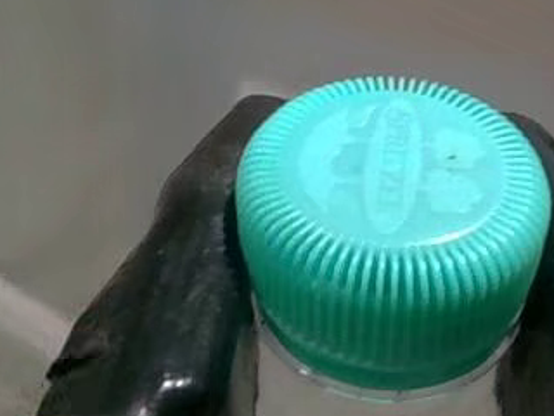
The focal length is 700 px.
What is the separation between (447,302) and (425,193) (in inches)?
0.42

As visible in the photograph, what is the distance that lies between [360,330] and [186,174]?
0.081 feet

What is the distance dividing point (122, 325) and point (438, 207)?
0.03 metres

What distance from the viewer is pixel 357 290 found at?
0.06m

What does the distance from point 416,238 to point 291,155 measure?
0.051 feet

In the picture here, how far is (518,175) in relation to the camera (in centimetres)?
6.9

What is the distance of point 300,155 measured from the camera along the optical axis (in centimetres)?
7.1

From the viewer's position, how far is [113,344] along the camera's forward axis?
0.206 feet

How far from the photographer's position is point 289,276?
66mm

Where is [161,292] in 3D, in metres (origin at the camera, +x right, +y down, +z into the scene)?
(-0.010, 0.007, 0.064)

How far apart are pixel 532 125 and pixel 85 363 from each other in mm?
55

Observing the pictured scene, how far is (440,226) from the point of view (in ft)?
0.21

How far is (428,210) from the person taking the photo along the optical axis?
66mm

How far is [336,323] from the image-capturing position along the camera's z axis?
66mm

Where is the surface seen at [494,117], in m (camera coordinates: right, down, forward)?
(0.024, -0.010, 0.075)

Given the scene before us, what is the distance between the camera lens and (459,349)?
0.220 feet

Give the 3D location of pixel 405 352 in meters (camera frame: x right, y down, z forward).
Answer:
(0.012, 0.013, 0.066)

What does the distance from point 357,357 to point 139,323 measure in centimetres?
2.0
